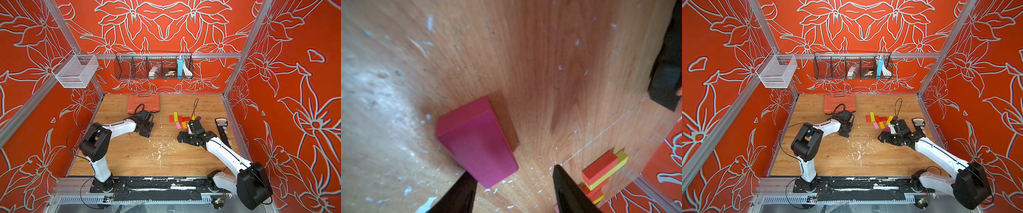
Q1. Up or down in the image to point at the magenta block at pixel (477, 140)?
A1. Up

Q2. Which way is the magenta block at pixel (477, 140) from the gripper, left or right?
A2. Left

